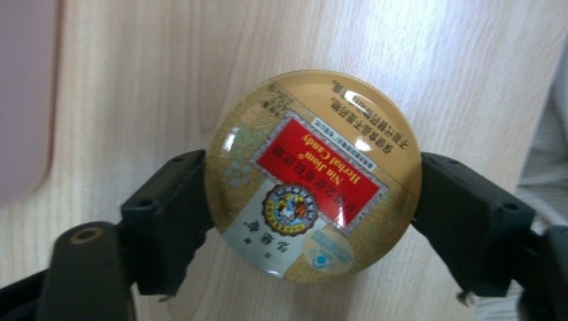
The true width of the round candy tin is 6.2 centimetres.
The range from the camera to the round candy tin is 8.3 centimetres.
